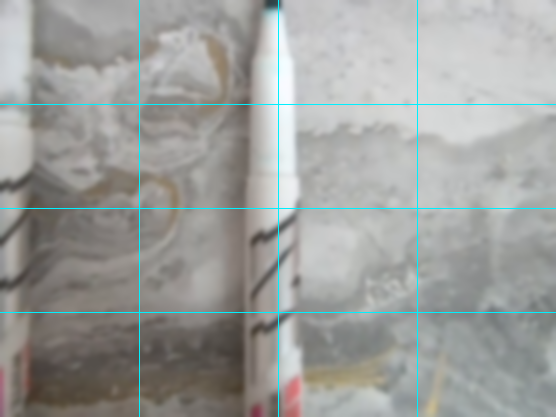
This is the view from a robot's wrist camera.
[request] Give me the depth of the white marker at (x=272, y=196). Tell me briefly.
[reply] It's roughly 4.0 inches from the lens.
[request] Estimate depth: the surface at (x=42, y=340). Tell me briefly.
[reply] 3.9 inches from the camera.
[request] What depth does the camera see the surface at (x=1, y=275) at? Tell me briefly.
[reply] Approximately 3.5 inches.
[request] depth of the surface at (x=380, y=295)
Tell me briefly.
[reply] It's 4.5 inches away.
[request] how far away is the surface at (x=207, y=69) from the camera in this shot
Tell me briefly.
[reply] The surface at (x=207, y=69) sits about 4.2 inches away.
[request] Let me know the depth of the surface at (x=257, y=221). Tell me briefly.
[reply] 4.0 inches.
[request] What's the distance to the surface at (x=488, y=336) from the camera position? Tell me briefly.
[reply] 4.8 inches from the camera.
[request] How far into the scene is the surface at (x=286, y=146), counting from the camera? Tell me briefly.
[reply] It's roughly 4.1 inches from the lens.
